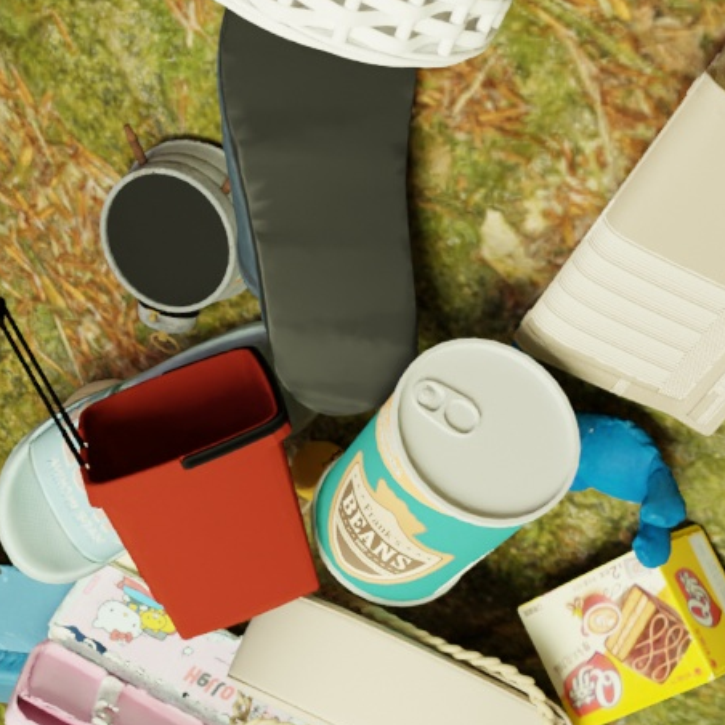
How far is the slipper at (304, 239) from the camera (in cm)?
81.5
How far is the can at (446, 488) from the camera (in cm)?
79.0
